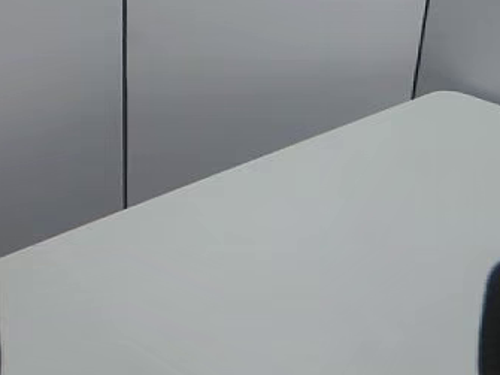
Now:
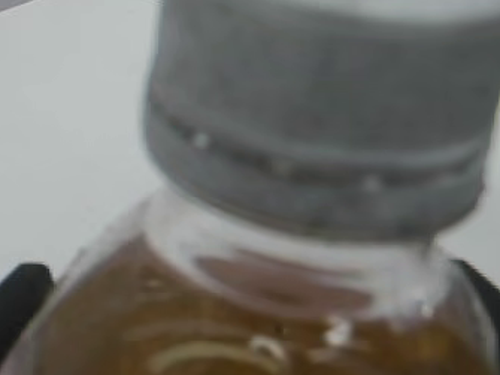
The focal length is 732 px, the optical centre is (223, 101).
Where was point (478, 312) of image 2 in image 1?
on the gripper
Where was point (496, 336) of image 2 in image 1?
on the gripper
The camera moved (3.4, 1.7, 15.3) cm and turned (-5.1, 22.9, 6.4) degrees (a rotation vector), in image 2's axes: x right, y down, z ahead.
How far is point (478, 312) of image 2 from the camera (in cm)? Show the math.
In image 1: it moves with the camera, so can't triangulate
Depth by eye ≈ 9.8 cm
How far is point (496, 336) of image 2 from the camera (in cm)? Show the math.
In image 1: it moves with the camera, so can't triangulate
Depth by eye ≈ 9.2 cm
